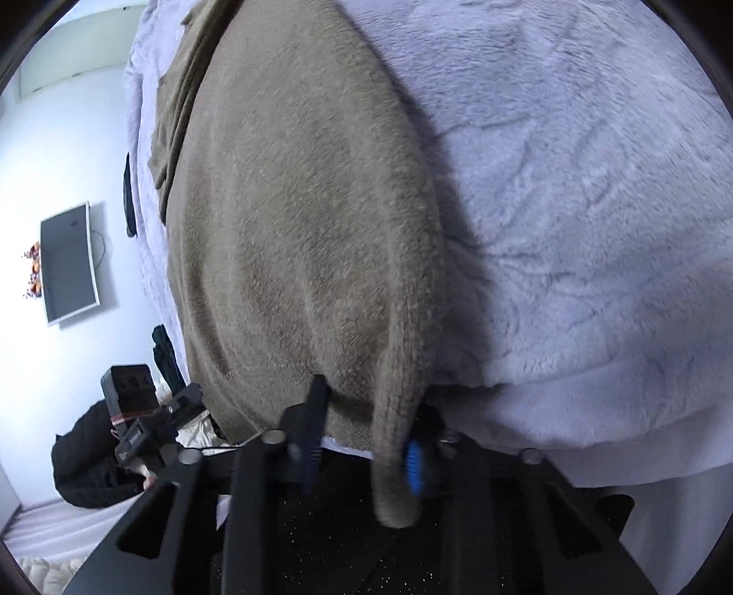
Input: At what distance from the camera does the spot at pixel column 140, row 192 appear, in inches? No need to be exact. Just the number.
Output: 21
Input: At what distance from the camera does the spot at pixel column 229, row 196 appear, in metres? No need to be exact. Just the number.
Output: 0.12
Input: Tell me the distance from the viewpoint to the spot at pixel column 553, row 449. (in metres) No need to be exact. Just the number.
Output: 0.06
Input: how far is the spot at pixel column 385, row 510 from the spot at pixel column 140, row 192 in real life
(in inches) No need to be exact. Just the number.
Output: 33
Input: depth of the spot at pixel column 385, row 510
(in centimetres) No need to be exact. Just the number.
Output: 9
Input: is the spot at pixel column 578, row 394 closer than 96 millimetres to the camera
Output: Yes
